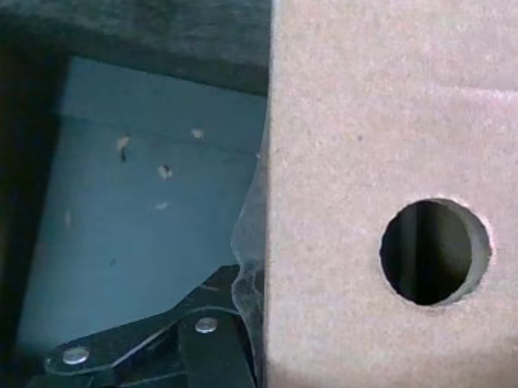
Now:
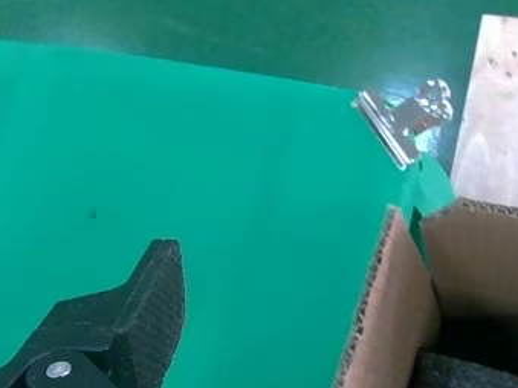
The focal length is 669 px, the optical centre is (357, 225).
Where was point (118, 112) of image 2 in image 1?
out of view
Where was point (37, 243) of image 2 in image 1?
out of view
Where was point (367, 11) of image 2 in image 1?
out of view
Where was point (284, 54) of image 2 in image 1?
out of view
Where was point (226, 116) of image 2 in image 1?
out of view
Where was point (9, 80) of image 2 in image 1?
out of view
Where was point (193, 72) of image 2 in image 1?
out of view
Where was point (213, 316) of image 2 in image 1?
out of view
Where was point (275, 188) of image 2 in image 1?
out of view
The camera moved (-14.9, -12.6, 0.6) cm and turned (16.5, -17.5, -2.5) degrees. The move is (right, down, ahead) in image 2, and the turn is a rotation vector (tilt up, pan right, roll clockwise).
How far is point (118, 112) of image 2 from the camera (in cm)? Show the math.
In image 1: out of view, so can't triangulate
Depth by eye ≈ 59.6 cm
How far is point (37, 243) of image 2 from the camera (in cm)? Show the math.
In image 1: out of view, so can't triangulate
Depth by eye ≈ 58.0 cm
